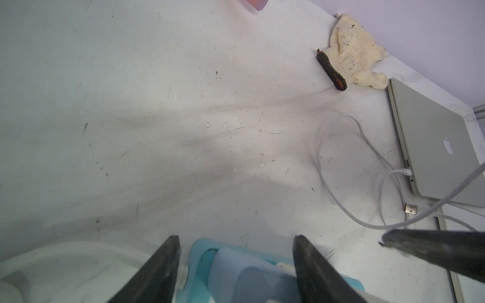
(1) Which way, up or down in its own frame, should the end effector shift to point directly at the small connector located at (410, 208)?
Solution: down
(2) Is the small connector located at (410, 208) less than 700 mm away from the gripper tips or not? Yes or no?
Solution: yes
